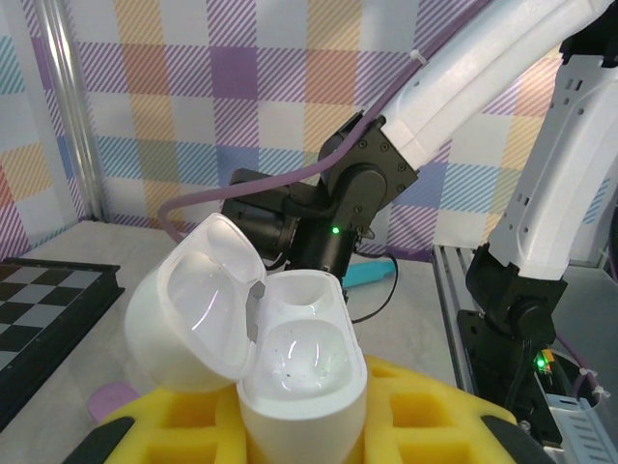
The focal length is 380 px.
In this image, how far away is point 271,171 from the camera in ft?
2.463

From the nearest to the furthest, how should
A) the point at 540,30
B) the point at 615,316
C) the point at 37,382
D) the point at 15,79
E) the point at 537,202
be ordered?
the point at 540,30 < the point at 537,202 < the point at 37,382 < the point at 615,316 < the point at 15,79

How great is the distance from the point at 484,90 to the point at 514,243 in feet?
0.525

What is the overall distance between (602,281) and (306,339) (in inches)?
30.03

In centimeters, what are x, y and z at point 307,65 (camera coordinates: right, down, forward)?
(0.7, -29.1, 65.4)

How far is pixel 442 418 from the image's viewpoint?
63 mm

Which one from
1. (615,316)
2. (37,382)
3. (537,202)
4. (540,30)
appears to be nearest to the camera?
(540,30)

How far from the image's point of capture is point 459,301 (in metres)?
0.578

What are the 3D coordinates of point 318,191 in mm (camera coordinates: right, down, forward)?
(13, -36, 334)

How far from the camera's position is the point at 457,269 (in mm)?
662

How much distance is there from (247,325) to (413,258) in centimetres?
73.4

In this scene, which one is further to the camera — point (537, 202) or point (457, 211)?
point (457, 211)

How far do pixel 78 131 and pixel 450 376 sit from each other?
80.2 cm

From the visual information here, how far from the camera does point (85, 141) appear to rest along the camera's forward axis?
2.555ft

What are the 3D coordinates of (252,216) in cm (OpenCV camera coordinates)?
(-4.2, -1.4, 31.3)

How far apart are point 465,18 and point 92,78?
0.723 m

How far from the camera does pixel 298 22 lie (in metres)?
0.629

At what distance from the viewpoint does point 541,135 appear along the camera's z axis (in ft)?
1.144

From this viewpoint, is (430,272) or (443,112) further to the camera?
(430,272)

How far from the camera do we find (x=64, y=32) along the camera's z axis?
692mm

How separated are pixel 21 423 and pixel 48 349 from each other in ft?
0.262

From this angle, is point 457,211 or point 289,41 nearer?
point 289,41

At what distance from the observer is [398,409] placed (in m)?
0.068
